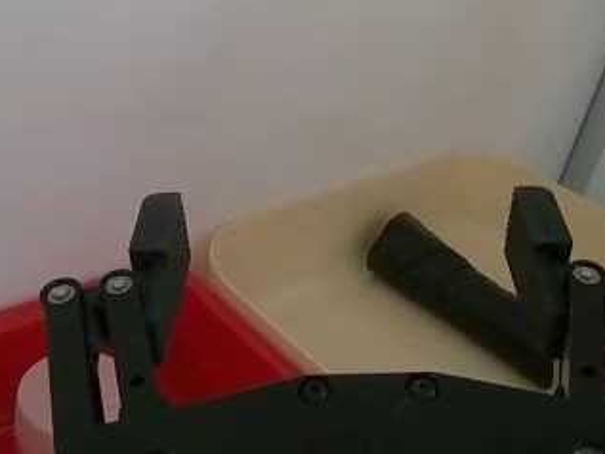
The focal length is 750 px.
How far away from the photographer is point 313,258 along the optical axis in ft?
1.903

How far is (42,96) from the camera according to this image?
13.44 inches

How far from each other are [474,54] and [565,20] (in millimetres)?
134

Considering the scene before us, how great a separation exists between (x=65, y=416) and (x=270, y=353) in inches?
10.89

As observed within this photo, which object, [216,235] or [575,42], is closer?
[216,235]

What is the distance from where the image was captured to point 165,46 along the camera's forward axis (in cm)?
37.9

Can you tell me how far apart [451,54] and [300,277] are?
0.208 m

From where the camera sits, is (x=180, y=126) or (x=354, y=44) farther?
(x=354, y=44)

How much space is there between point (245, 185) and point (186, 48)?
0.119 m

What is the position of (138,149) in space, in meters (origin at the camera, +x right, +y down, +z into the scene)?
(-0.087, -0.042, 0.401)

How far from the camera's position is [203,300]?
43.2 centimetres

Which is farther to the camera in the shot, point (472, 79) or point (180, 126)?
point (472, 79)

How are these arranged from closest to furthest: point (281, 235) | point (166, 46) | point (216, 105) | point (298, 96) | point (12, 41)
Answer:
point (12, 41) → point (166, 46) → point (216, 105) → point (298, 96) → point (281, 235)

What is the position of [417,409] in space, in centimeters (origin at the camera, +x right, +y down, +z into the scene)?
(1.8, 2.8, 11.8)

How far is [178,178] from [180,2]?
0.107 metres

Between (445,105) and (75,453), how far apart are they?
20.77 inches

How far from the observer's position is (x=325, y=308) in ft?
1.985

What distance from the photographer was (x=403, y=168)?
2.013ft

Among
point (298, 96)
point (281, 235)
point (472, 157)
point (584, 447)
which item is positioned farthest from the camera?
point (472, 157)

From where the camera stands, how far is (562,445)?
0.111 meters

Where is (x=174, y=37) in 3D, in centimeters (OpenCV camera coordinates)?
(-6.6, -9.8, 38.1)

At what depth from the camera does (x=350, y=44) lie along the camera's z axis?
48.6 centimetres

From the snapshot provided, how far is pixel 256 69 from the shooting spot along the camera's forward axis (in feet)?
1.438
